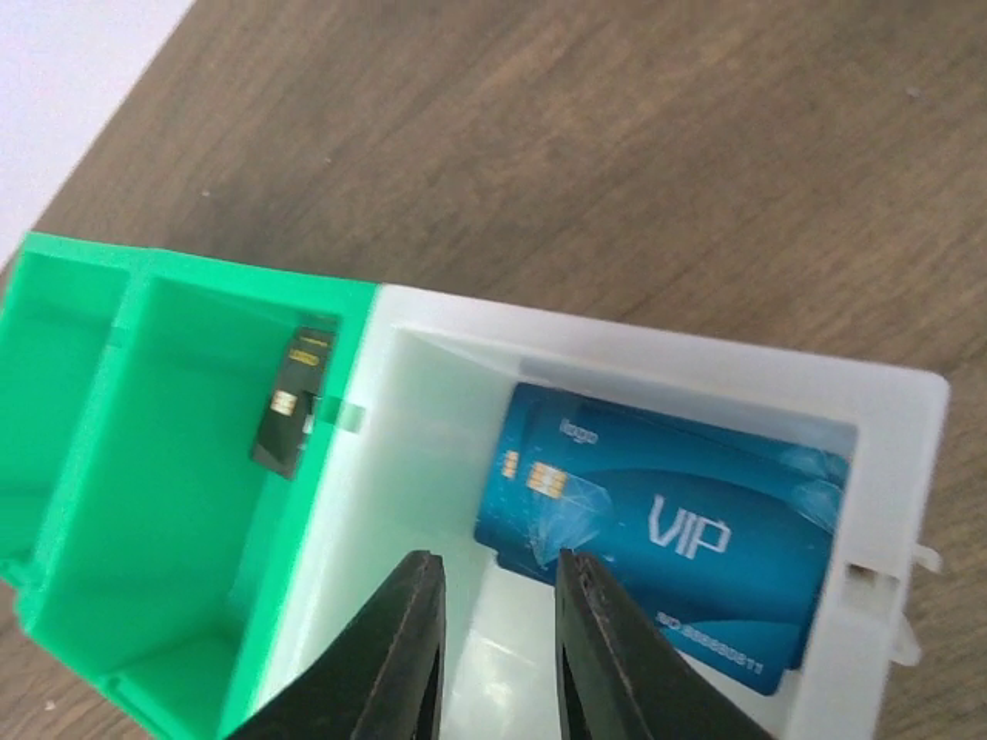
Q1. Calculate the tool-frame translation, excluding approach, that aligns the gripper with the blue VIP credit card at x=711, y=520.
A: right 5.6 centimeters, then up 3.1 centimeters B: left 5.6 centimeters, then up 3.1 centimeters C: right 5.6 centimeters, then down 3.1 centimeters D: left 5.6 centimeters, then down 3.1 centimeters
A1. C

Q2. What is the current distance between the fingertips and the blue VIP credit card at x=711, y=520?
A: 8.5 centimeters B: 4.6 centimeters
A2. A

